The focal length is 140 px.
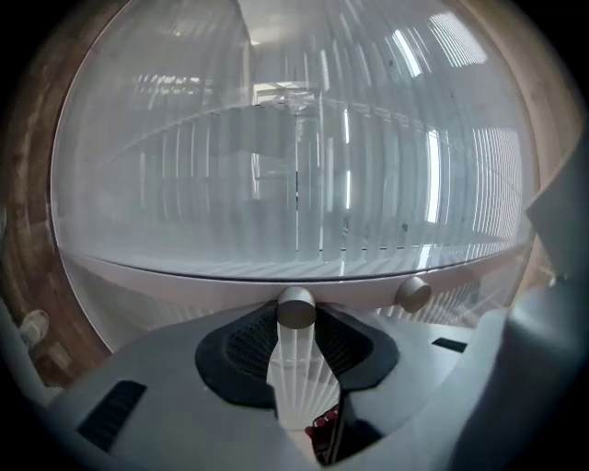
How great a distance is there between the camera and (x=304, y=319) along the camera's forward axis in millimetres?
104

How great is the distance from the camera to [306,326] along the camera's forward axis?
105 millimetres

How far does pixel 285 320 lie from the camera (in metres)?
0.104

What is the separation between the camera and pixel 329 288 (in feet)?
0.385

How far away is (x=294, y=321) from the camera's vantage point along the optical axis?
104 millimetres

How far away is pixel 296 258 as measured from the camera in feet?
0.447
